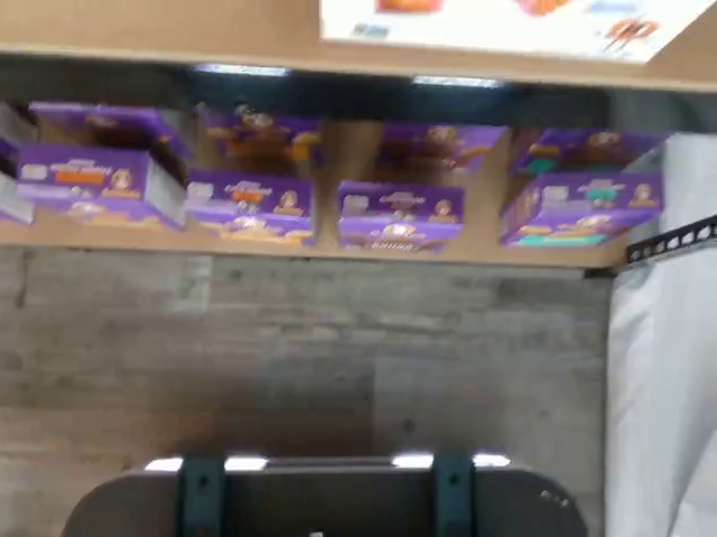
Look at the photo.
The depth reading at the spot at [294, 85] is 31.9 centimeters.
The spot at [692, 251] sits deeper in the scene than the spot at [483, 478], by 11.9 centimeters.
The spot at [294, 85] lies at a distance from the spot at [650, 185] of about 55.8 centimeters.
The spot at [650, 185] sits 75.5 centimeters from the camera.
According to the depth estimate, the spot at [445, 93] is 31.9 centimeters from the camera.
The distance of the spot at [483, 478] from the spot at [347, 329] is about 38.6 centimeters.
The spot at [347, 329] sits 100.2 centimeters from the camera.
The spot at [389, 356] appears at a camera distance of 100.1 centimeters.
